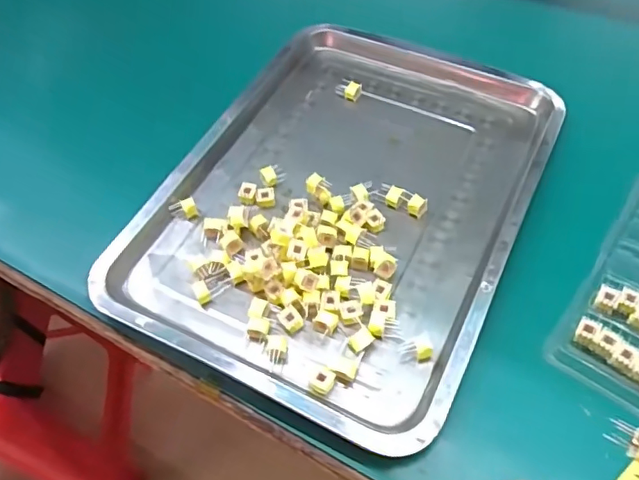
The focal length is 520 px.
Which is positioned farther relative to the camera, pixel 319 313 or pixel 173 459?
pixel 173 459

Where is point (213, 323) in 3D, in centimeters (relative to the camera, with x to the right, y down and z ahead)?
(-8.4, 6.6, 41.6)

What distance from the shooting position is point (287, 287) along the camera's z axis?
40.2 cm

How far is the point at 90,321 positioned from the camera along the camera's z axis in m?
0.423

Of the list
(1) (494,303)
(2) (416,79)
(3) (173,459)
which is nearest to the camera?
(1) (494,303)

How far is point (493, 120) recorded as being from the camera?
0.511 meters

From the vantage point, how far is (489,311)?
0.382m

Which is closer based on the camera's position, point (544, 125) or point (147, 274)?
point (147, 274)

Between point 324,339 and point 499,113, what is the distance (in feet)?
0.948

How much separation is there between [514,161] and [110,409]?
81.5 centimetres

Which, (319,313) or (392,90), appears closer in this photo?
(319,313)

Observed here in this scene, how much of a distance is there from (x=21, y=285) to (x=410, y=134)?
14.90 inches

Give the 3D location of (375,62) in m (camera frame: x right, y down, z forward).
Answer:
(0.060, -0.189, 0.560)

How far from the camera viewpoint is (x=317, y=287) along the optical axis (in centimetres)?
40.3

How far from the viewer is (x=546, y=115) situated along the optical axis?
0.494 m

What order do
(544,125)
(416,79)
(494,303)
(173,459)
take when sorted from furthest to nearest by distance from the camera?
(173,459)
(416,79)
(544,125)
(494,303)

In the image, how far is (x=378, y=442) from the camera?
330 mm

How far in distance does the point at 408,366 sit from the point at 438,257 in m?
0.097

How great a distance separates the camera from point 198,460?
3.294 feet

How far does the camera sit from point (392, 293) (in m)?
0.407

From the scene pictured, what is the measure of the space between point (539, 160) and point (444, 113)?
0.110 meters

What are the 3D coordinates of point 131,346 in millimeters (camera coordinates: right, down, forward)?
(-145, 82, 406)

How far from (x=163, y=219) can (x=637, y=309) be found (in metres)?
0.376
